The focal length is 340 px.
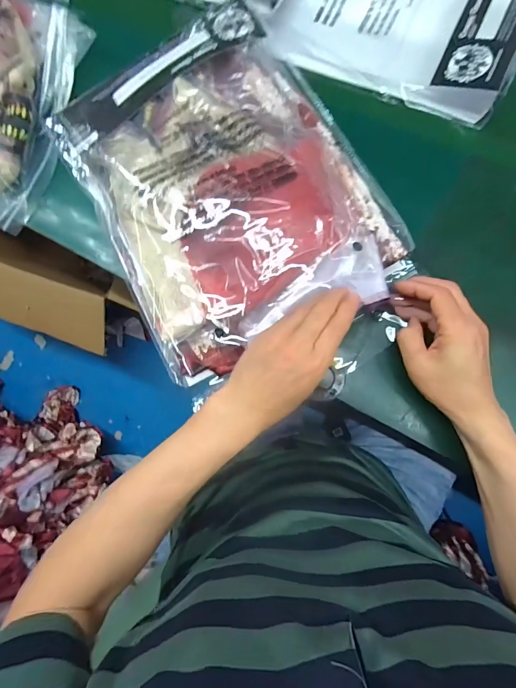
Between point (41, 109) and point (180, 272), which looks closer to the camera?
point (180, 272)

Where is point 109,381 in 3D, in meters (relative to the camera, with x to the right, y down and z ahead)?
(-0.538, 0.135, 1.250)

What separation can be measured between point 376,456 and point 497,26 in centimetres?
56.1

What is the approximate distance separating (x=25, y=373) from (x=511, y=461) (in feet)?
4.763

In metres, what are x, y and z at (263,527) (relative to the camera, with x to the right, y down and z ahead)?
(0.006, 0.171, 0.321)

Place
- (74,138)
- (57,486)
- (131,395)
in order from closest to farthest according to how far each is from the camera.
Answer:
1. (74,138)
2. (57,486)
3. (131,395)

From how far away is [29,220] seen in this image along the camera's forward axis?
1.577 feet

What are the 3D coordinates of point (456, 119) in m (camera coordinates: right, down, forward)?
(0.255, -0.289, 0.428)

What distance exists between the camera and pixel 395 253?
14.71 inches

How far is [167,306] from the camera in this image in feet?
1.238

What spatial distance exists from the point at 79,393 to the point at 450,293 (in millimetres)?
1246

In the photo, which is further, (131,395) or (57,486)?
(131,395)

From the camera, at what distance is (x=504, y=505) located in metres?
0.305

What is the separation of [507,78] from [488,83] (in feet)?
0.092

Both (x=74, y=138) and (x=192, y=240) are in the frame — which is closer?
(x=192, y=240)

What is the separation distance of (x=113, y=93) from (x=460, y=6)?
17.63 inches

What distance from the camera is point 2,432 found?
3.461 feet

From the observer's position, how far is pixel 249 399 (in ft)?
1.025

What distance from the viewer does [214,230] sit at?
36.4 cm

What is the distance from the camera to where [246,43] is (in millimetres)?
394

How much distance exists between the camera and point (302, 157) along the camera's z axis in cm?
36.1

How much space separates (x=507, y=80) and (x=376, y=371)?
37.1 cm

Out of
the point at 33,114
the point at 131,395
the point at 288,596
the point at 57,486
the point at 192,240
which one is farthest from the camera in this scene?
the point at 131,395
